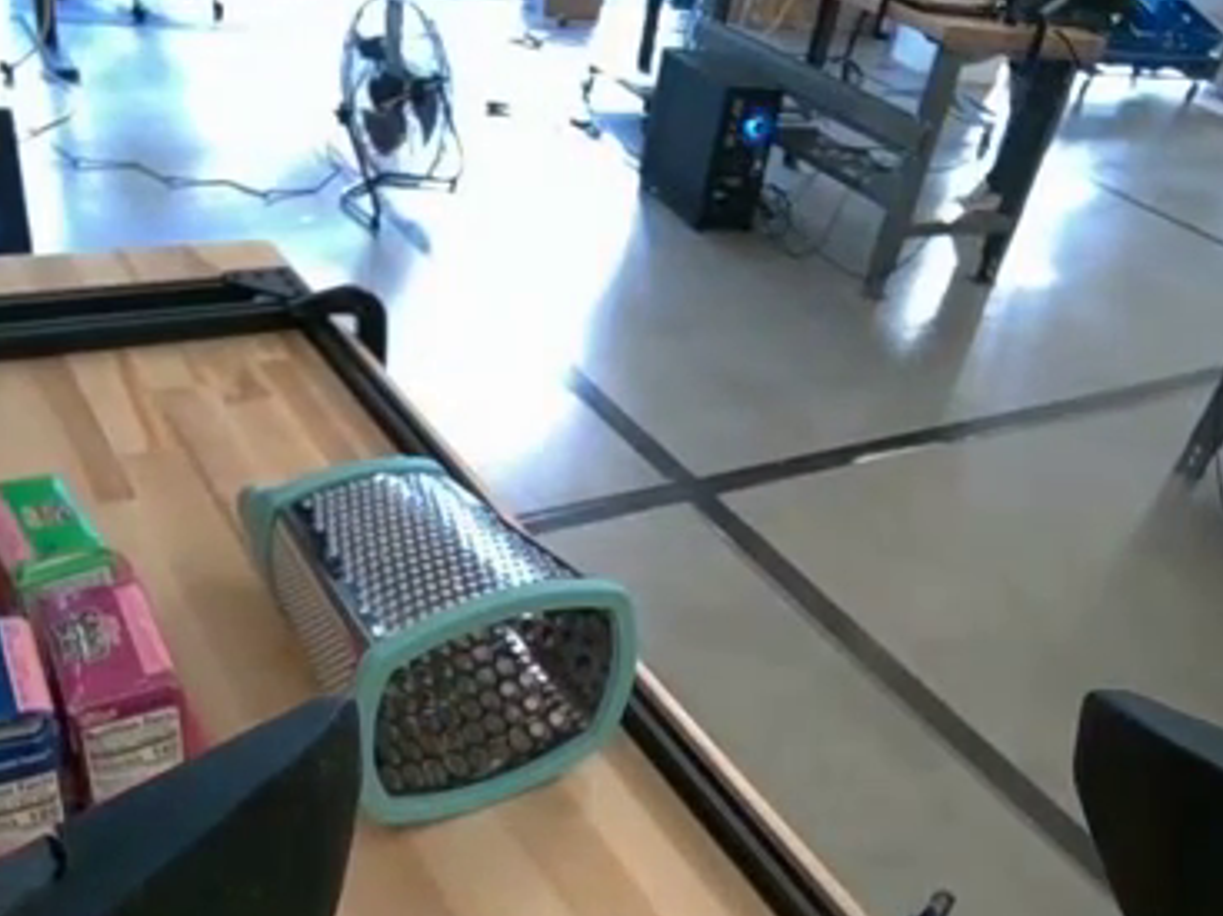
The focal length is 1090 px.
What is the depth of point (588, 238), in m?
3.44
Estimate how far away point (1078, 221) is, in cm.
463.4
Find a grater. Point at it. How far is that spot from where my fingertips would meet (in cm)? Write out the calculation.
Where the fingertips would meet: at (749, 750), depth ~ 10.9 cm
Grater: at (401, 571), depth ~ 52.5 cm
Ahead = object depth - fingertip depth = 52.5 - 10.9 = 41.6 cm
Right of the fingertips ~ -12.8 cm
Down from the fingertips ~ -1.6 cm
Total distance = sqrt(ahead**2 + right**2 + down**2) = sqrt(41.6**2 + (-12.8)**2 + (-1.6)**2) = 43.6 cm
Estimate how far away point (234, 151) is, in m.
3.46
